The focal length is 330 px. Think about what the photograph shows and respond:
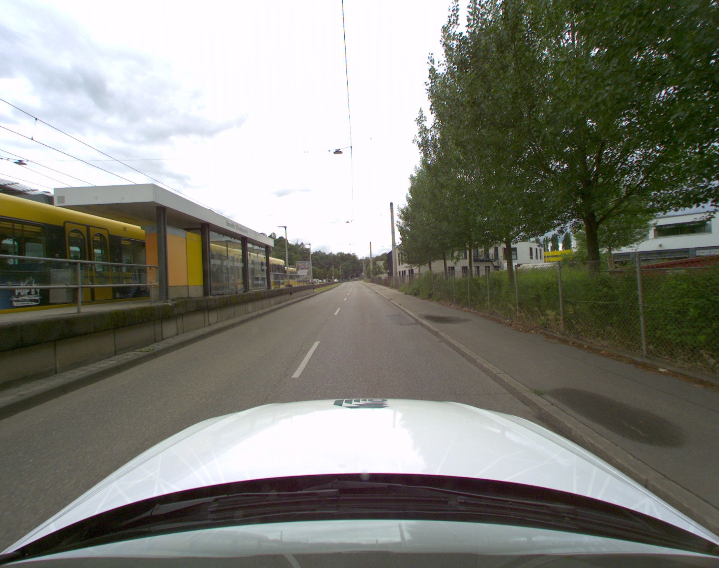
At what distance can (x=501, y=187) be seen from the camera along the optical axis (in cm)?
866

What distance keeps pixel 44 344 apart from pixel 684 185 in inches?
359

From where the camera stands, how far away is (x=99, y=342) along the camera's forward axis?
19.2 feet

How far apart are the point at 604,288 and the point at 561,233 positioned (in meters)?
3.93

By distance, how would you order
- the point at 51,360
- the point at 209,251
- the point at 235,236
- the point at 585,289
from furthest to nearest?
the point at 235,236
the point at 209,251
the point at 585,289
the point at 51,360

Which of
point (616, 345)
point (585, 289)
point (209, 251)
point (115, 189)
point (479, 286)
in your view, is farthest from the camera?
point (479, 286)

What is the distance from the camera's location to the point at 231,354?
6.61 m

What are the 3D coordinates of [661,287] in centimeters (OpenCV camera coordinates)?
(432, 4, 474)

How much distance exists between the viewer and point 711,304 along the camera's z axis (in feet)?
13.5

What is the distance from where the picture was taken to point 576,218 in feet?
29.1

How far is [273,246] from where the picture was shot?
708 inches

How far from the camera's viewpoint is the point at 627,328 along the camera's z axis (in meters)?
5.66

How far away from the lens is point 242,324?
11293mm

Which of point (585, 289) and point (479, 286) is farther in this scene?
point (479, 286)

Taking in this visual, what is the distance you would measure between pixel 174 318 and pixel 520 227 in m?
9.29

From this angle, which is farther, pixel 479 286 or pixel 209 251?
pixel 479 286

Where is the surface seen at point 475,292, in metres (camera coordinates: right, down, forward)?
(4.86, 0.35, 13.81)

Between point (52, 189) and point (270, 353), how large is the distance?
20.5 feet

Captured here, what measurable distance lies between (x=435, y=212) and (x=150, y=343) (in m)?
11.7

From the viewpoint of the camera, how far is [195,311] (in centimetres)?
931

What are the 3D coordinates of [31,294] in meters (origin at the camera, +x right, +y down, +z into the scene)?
(-7.24, 0.22, 7.15)

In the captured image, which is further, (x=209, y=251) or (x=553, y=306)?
(x=209, y=251)

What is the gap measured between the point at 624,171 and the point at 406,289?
67.9 feet
